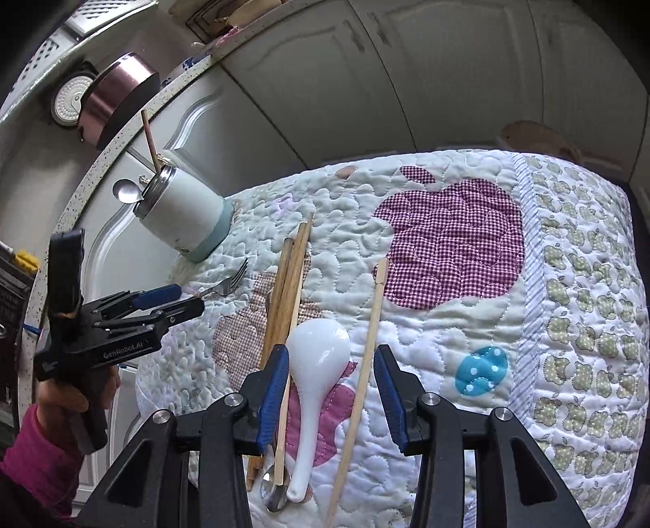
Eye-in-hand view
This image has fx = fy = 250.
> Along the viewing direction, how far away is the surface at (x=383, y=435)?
~13.7 centimeters
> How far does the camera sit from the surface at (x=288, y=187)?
~28.4 centimeters
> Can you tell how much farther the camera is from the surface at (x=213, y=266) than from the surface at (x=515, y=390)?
~19.4 centimeters
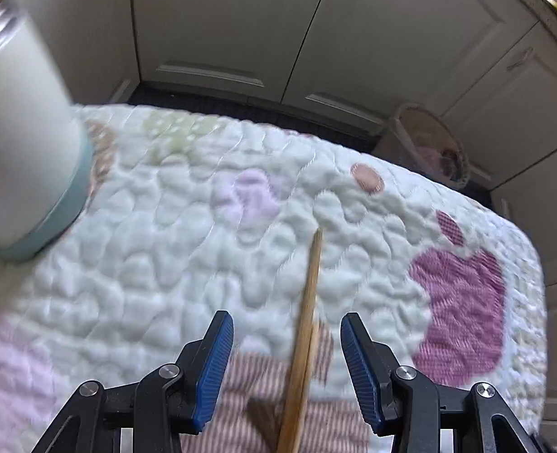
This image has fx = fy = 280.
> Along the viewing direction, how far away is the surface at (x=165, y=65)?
~68.2 centimeters
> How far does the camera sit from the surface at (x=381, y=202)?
~17.7 centimeters
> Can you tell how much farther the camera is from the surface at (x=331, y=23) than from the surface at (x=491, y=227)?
~31.5 centimeters
